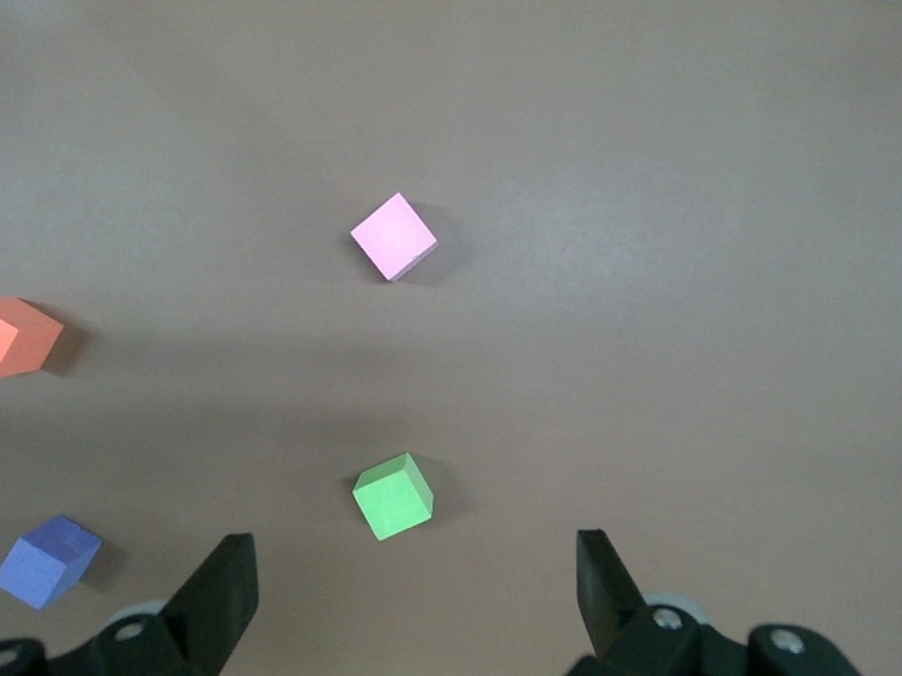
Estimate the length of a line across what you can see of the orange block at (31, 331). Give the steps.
Actual span ≈ 6.8 cm
Endpoints: (31, 307), (31, 371)
Span in the image = 371 - 307 = 64 px
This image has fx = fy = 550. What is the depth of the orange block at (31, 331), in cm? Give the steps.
Depth = focal length × actual span / span in the image = 550 × 6.8 / 64 = 58.4 cm
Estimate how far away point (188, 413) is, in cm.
61.0
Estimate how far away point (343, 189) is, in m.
0.583
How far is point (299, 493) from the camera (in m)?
0.617
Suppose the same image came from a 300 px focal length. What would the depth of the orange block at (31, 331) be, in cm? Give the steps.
Depth = focal length × actual span / span in the image = 300 × 6.8 / 64 = 31.9 cm
